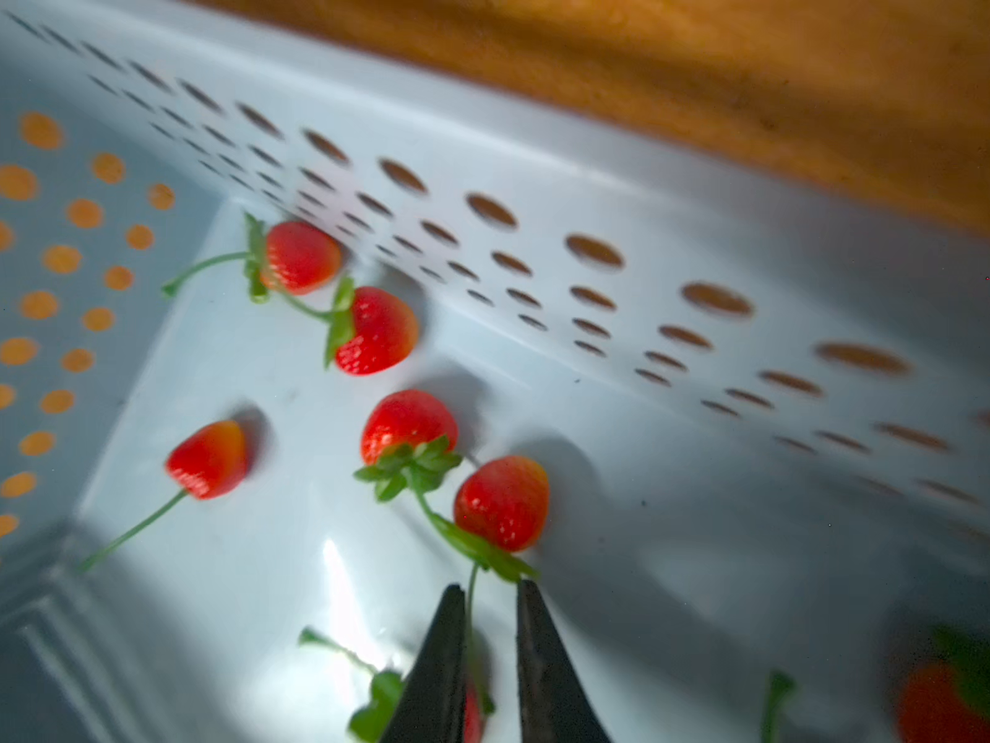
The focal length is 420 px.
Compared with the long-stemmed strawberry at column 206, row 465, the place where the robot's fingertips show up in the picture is lower.
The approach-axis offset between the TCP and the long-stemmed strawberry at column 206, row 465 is 3.9 cm.
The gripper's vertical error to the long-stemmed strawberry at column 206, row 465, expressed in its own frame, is 0.6 cm up.
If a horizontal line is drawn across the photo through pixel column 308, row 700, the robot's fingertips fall above it.
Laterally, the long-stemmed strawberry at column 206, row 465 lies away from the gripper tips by 8.4 cm left.
